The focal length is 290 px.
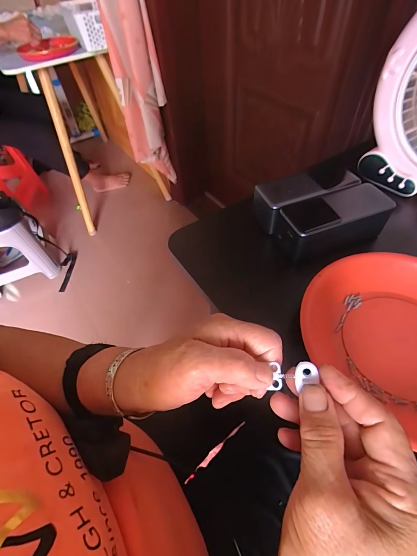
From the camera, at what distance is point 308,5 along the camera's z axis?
0.715m

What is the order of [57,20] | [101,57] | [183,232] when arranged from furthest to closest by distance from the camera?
1. [57,20]
2. [101,57]
3. [183,232]

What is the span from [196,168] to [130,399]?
1359mm

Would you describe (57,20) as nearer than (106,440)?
No

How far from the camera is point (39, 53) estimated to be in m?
1.043

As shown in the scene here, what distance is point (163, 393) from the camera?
0.617 ft

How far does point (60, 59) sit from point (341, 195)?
119.5cm

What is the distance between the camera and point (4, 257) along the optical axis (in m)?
1.421

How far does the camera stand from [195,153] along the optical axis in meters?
1.378

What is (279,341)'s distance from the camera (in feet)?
0.681

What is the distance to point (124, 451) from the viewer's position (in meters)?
0.231

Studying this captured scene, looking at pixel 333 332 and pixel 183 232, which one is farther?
pixel 183 232

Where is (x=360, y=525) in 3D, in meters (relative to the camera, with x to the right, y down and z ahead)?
(0.071, 0.116, 0.136)

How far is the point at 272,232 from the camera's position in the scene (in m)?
0.384

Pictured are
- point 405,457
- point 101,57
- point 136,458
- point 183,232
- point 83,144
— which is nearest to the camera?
point 405,457

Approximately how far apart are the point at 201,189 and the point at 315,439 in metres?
1.413

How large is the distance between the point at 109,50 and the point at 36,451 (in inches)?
52.19

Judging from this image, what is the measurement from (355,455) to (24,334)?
312 millimetres

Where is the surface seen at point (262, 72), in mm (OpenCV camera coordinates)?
(179, -683, 964)

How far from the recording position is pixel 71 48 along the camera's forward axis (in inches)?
41.15

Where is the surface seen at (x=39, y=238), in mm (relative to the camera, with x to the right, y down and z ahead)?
(-758, -179, 1299)

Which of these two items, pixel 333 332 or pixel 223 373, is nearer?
pixel 223 373

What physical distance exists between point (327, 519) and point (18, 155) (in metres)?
1.997
